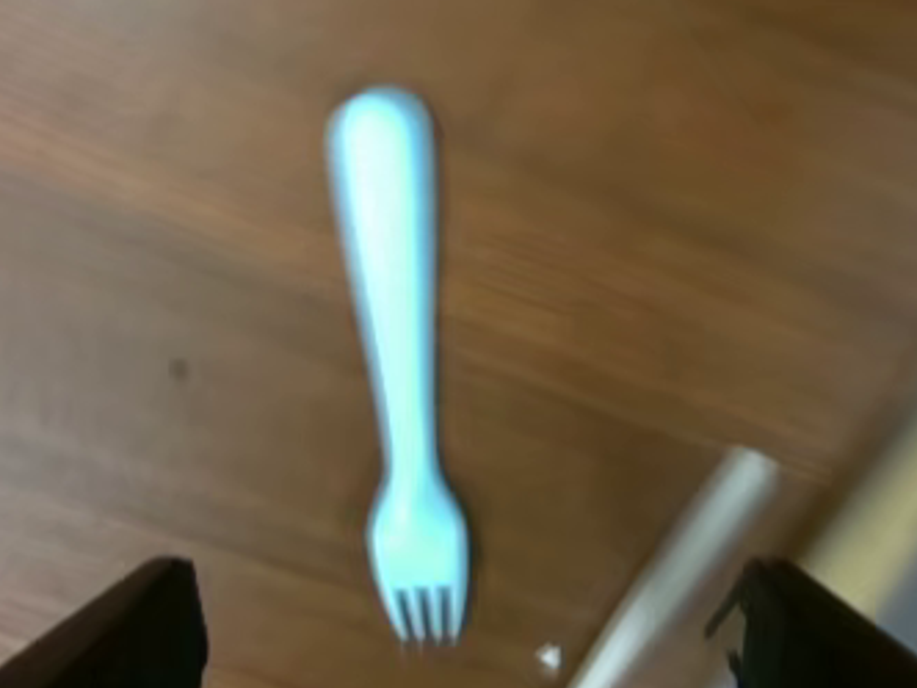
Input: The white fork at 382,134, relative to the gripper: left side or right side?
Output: Left
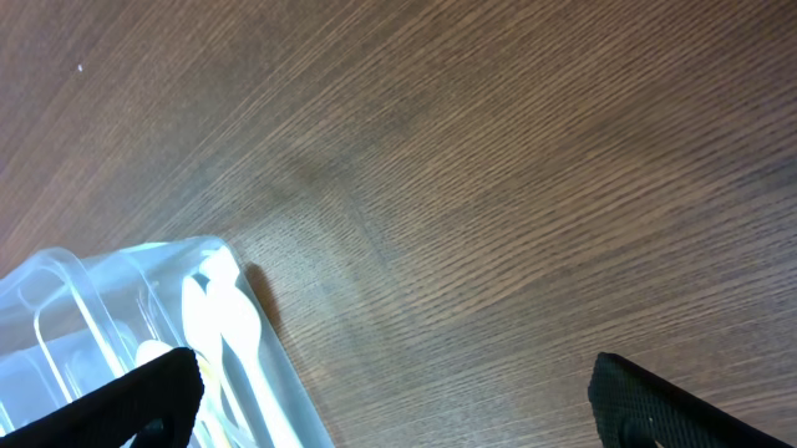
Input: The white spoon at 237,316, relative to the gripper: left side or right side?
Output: Left
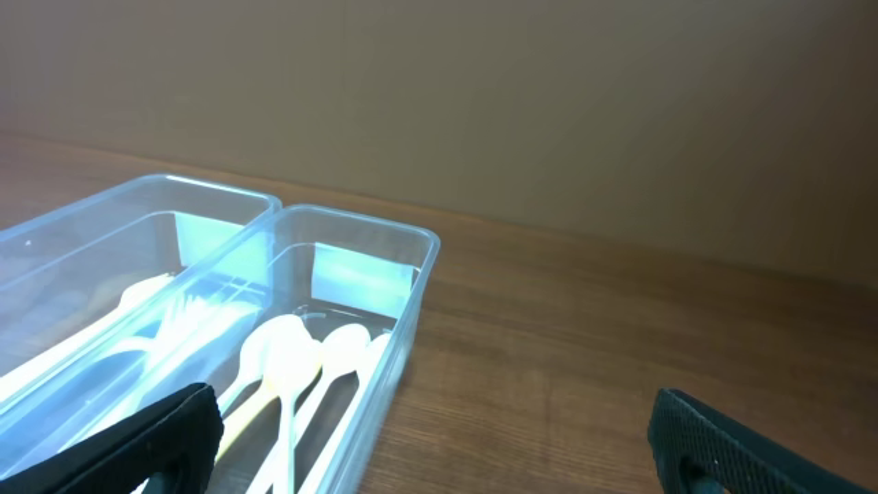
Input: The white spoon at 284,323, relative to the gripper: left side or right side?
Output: Left
